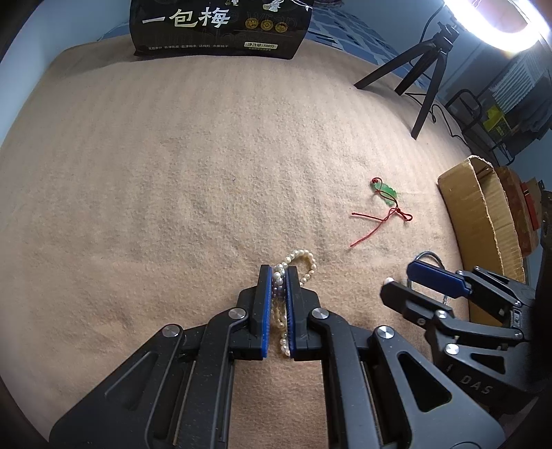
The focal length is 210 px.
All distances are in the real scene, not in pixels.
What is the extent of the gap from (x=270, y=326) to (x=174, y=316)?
0.059 metres

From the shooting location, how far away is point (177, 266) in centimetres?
11.9

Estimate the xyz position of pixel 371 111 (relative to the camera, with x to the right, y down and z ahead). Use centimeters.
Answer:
(13.1, -14.6, 24.5)

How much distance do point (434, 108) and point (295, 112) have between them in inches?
16.79

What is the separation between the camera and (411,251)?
0.561 ft

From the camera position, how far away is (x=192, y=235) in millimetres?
129

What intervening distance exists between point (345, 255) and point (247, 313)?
0.097m

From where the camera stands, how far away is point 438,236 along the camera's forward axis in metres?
0.190

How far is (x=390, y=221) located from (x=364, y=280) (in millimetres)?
65

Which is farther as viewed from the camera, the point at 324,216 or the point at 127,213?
the point at 324,216

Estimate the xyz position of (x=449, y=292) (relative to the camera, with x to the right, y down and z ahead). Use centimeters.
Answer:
(13.3, 5.8, 11.6)

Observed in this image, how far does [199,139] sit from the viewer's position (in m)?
0.157

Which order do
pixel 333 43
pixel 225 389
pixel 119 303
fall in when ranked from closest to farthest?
1. pixel 225 389
2. pixel 119 303
3. pixel 333 43

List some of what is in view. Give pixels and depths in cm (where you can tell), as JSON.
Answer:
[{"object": "blanket", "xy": [173, 173], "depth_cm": 14.0}, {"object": "pearl necklace", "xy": [304, 263]}]

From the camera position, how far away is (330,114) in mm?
212

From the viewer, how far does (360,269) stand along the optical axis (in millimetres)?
150

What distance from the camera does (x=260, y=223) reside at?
0.472 ft

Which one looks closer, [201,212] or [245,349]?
[245,349]
